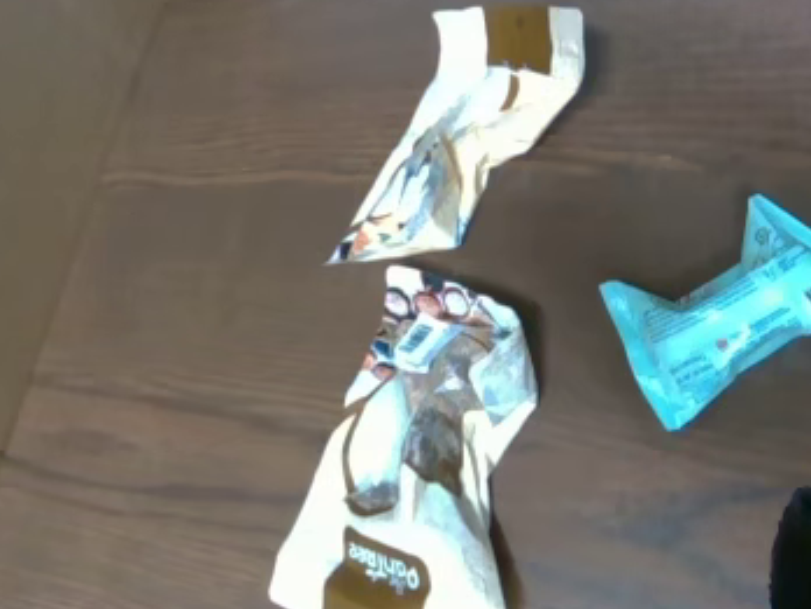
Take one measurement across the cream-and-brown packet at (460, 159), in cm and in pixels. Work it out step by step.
Real size ≈ 17.7 cm
Opposite edges: (421, 251), (525, 8)
Size in the image = √((525 − 421)² + (251 − 8)²) = 264 px
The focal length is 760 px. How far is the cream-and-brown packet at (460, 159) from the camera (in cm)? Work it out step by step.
Depth = focal length × real size / size in the image = 760 × 17.7 / 264 = 51.0 cm
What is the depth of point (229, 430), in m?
0.539
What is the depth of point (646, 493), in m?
0.405
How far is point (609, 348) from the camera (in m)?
0.443
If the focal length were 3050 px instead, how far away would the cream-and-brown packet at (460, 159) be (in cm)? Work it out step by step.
Depth = focal length × real size / size in the image = 3050 × 17.7 / 264 = 204.5 cm
